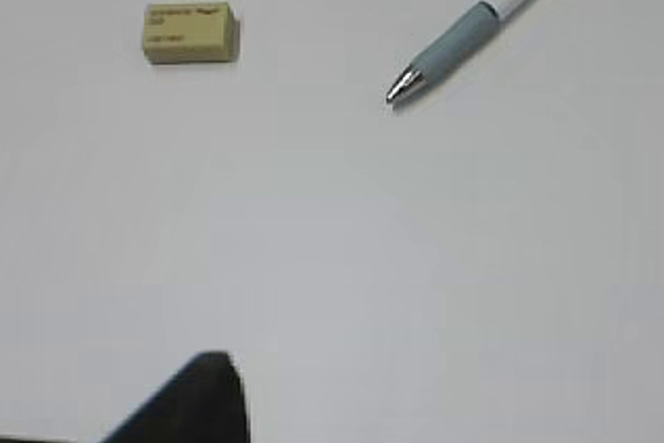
- The eraser located at [182, 32], length end to end in cm?
- 3.4 cm
- Does the eraser located at [182, 32] measure wider than 4 cm across?
- no
